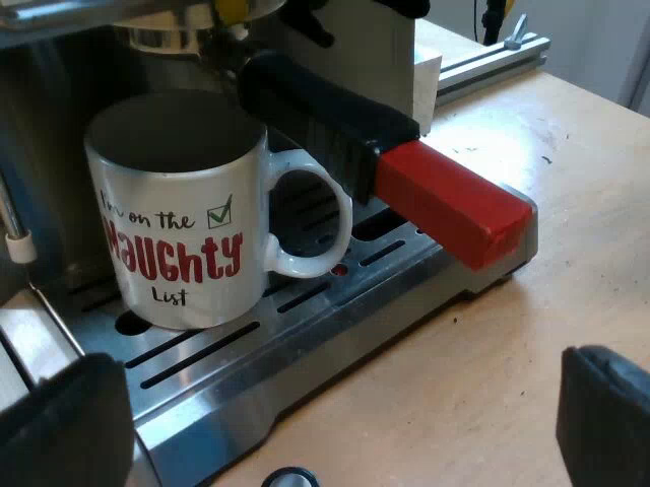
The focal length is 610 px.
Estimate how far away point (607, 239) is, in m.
0.484
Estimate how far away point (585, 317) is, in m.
0.417
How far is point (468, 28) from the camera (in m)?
1.276
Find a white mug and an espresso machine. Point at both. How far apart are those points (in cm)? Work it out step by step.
White mug: at (186, 171), depth ≈ 26.7 cm
Espresso machine: at (210, 391), depth ≈ 29.1 cm
Gap in the image plane ≈ 10.0 cm
Depth gap = 29.1 - 26.7 = 2.4 cm
Distance = √(gap in the image plane² + depth gap²) = √(10.0² + 2.4²) = 10.3 cm
